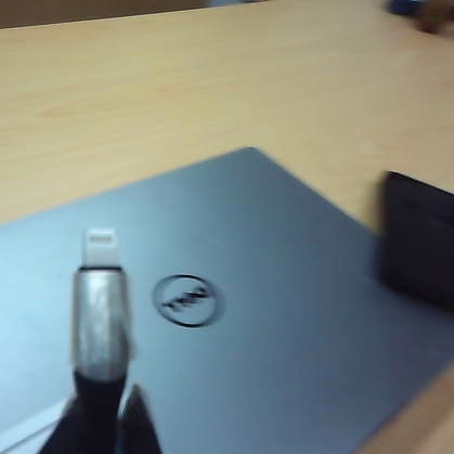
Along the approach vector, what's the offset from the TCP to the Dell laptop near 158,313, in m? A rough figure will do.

About 0.15 m

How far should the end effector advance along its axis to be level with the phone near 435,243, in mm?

About 239 mm

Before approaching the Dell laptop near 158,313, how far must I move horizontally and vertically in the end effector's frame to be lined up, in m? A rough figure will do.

0.01 m to the right, 0.11 m down

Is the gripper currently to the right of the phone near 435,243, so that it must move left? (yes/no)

No

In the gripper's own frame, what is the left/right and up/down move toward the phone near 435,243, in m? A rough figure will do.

0.21 m to the right, 0.12 m down

